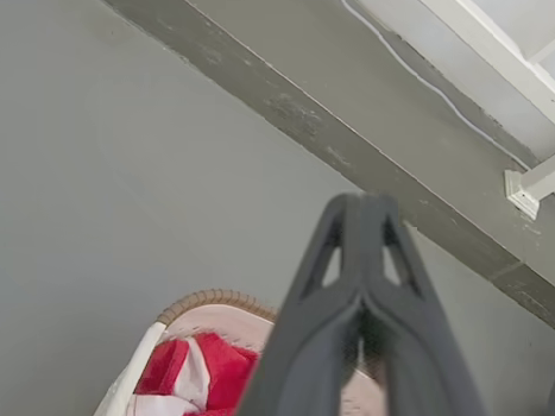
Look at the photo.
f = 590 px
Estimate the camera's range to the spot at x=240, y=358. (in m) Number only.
0.487
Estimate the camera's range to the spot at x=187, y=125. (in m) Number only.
0.696
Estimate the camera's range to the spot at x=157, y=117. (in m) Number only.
0.676
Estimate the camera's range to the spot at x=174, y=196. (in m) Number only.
0.637
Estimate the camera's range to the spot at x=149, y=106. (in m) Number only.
0.679
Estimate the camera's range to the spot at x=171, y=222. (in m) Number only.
0.618
